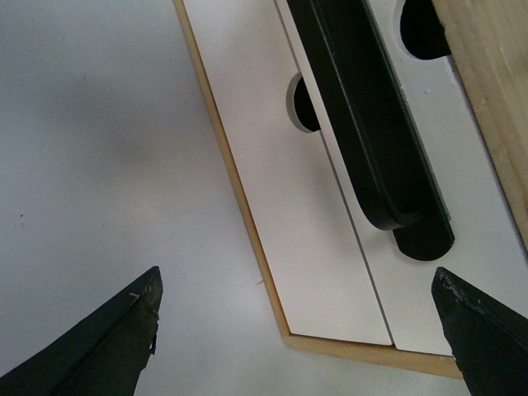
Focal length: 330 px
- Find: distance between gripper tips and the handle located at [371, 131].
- 84 millimeters
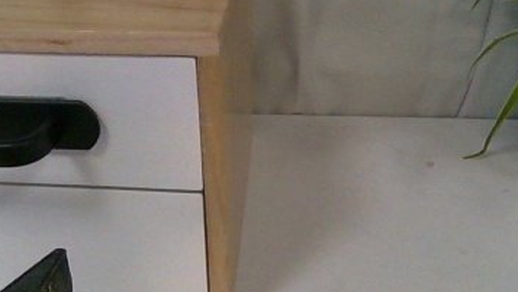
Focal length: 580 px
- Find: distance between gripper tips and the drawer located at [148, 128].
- 209 millimeters
